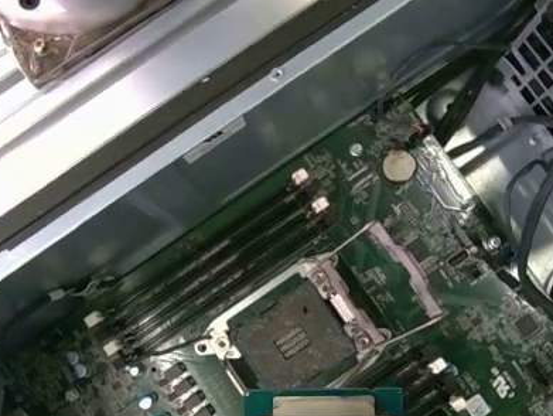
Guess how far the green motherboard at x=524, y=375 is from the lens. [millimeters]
about 322 millimeters
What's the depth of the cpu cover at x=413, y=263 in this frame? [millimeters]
about 335 millimeters
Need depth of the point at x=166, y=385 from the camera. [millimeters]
about 331 millimeters
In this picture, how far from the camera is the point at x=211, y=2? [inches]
about 15.6 inches
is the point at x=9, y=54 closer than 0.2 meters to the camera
no
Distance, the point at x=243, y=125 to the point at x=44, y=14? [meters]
about 0.197 meters
